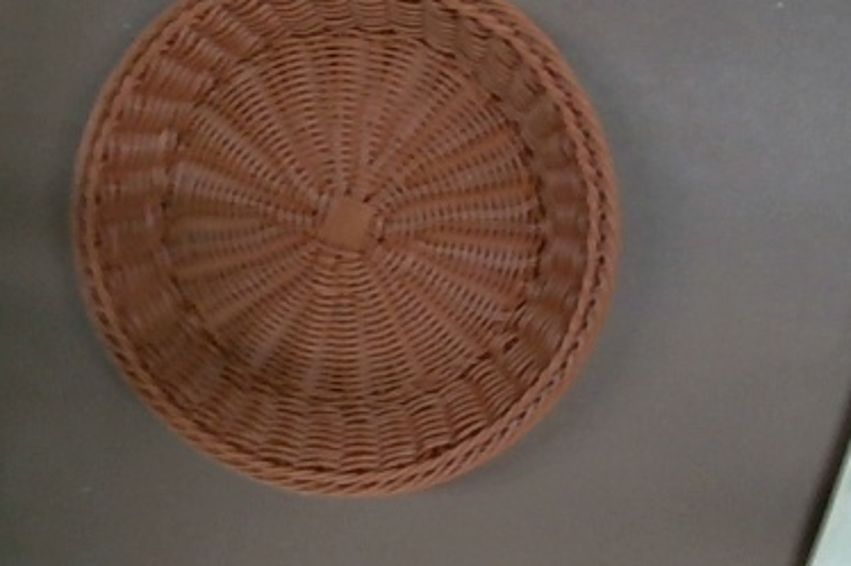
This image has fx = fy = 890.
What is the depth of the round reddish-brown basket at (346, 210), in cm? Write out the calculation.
Physical span ~ 28.9 cm
Opposite edges: (76, 221), (615, 221)
Span in the image = 615 - 76 = 539 px
Depth = focal length * physical span / span in the image = 890 * 28.9 / 539 = 47.7 cm
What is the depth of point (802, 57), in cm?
48.9
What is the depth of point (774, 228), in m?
0.504
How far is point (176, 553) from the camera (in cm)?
56.5
